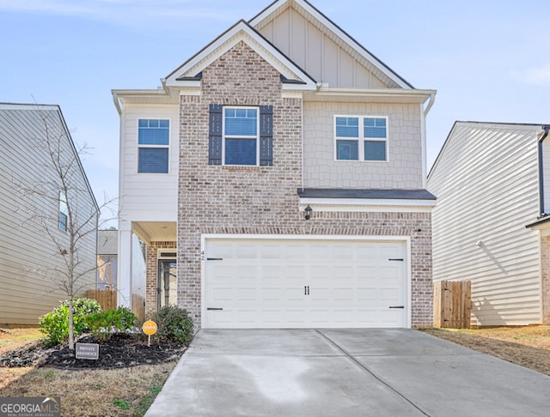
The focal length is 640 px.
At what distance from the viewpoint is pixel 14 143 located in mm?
19219

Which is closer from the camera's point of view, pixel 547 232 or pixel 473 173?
pixel 547 232

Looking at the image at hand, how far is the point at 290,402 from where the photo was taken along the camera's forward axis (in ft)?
26.7

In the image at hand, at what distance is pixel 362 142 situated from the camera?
15812mm

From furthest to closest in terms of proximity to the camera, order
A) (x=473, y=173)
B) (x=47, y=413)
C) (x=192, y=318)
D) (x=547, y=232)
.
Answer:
(x=473, y=173)
(x=547, y=232)
(x=192, y=318)
(x=47, y=413)

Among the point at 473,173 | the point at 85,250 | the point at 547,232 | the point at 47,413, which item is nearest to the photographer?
the point at 47,413

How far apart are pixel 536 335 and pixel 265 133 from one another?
784 centimetres

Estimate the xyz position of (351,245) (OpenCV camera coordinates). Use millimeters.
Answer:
(1827, 888, 15188)

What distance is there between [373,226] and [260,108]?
12.7 ft

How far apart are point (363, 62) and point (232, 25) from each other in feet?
11.8

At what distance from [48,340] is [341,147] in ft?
26.7

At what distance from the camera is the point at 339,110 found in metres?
15.8

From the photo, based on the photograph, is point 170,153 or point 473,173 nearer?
point 170,153

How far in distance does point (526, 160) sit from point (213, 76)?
934 cm

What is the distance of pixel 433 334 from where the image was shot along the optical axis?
14.1 meters

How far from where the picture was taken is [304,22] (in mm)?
16969

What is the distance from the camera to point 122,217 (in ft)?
49.3

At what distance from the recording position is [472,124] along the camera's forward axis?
21547 millimetres

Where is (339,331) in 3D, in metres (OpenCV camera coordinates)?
(1.45, 2.75, 14.26)

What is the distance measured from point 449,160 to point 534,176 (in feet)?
20.5

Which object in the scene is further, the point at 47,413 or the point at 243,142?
the point at 243,142

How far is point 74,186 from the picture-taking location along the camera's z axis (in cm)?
2317

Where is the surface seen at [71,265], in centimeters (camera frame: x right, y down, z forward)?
(-348, 98, 1096)
